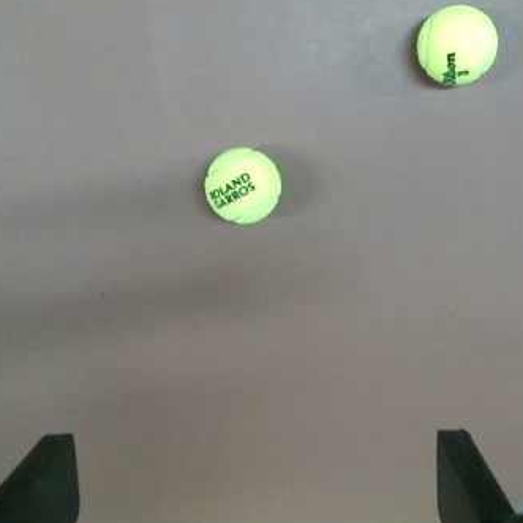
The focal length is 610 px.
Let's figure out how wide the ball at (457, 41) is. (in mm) 65
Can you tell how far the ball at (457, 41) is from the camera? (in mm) 506
